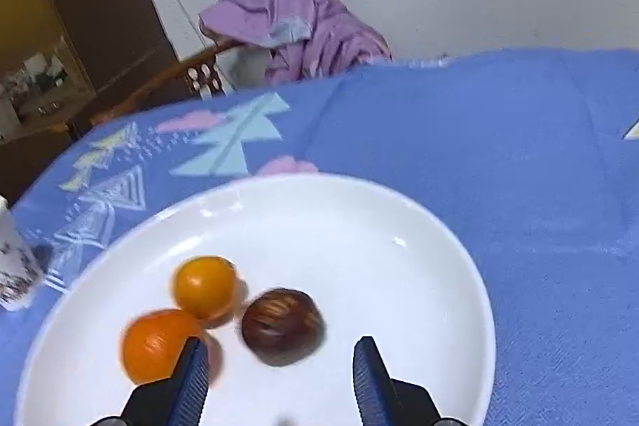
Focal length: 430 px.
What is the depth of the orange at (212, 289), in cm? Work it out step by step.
Real size ≈ 3.6 cm
Endpoints: (172, 289), (237, 289)
Size in the image = 237 − 172 = 65 px
Depth = focal length × real size ÷ size in the image = 430 × 3.6 ÷ 65 = 23.8 cm
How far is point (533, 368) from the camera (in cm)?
17.6
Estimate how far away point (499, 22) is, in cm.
97.8
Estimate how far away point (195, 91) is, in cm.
106.6
